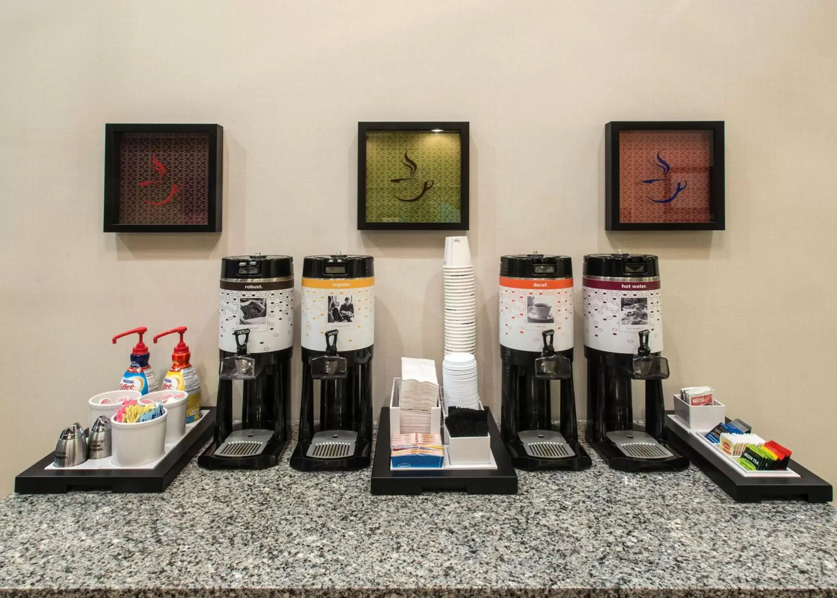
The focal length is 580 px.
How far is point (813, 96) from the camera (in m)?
1.802
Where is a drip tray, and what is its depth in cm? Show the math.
Location: (639, 445)
Edge pixels: (607, 435), (673, 456)
Apparent size = √((673 − 607)² + (456 − 435)²) = 69 px
True size ≈ 18.5 cm
Distance from the camera = focal length × true size / apparent size = 580 × 18.5 / 69 = 155.5 cm
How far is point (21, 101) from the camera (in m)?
1.791
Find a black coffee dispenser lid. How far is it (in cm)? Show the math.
Location: (536, 266)
Edge pixels: (500, 266), (572, 267)
Apparent size = √((572 − 500)² + (267 − 266)²) = 72 px
True size ≈ 19.0 cm
Distance from the camera = focal length × true size / apparent size = 580 × 19.0 / 72 = 153.1 cm
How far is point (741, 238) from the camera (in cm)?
181.3
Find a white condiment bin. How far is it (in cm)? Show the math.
Location: (467, 448)
Edge pixels: (442, 441), (490, 453)
Apparent size = √((490 − 442)² + (453 − 441)²) = 49 px
True size ≈ 12.0 cm
Distance from the camera = focal length × true size / apparent size = 580 × 12.0 / 49 = 142.0 cm
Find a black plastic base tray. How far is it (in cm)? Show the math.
Location: (118, 476)
Edge pixels: (16, 491), (208, 439)
Apparent size = √((208 − 16)² + (491 − 439)²) = 199 px
True size ≈ 46.3 cm
Distance from the camera = focal length × true size / apparent size = 580 × 46.3 / 199 = 134.9 cm
